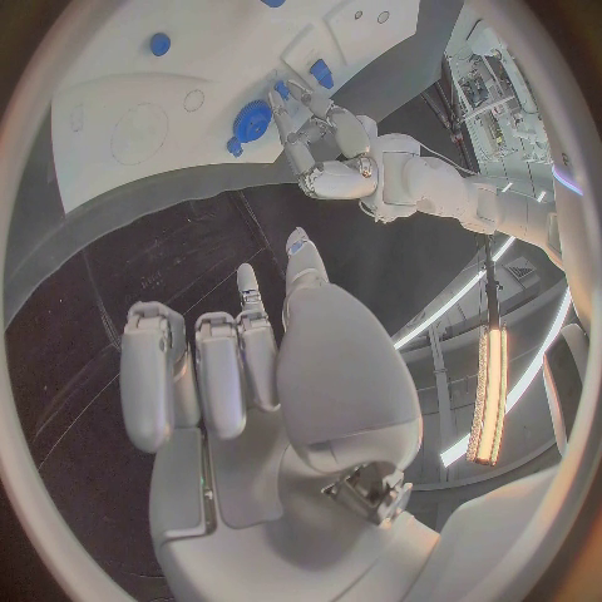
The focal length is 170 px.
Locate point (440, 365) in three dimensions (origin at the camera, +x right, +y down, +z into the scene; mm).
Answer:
(2048, 735, 1781)

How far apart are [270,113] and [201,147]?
0.11 m

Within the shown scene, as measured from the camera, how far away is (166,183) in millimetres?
180

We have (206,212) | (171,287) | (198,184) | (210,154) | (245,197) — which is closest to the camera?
(210,154)

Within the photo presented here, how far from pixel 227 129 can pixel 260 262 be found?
0.76m

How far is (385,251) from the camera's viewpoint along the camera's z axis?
2.813 ft

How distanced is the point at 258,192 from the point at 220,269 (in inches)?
16.43

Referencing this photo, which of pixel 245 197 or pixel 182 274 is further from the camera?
pixel 245 197

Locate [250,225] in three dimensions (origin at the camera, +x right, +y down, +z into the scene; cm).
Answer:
(-26.1, -35.1, 92.7)

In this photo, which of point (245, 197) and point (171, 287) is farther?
point (245, 197)

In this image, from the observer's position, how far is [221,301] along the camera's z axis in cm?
73.2

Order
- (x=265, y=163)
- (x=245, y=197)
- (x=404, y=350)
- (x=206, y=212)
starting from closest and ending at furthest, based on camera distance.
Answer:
(x=265, y=163) → (x=206, y=212) → (x=245, y=197) → (x=404, y=350)

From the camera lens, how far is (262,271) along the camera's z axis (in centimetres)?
93.2

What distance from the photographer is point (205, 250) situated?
71.6 centimetres

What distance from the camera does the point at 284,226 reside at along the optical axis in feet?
3.04

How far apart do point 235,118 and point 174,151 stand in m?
0.09

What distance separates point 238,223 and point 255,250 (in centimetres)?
15.2

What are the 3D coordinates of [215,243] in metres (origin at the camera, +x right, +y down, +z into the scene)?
(-0.392, -0.222, 0.758)

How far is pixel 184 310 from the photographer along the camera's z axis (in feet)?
2.01

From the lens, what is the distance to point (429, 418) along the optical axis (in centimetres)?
178.0

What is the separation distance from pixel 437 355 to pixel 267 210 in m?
2.71

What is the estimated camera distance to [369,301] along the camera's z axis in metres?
1.01

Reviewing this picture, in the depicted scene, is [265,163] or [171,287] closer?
[265,163]
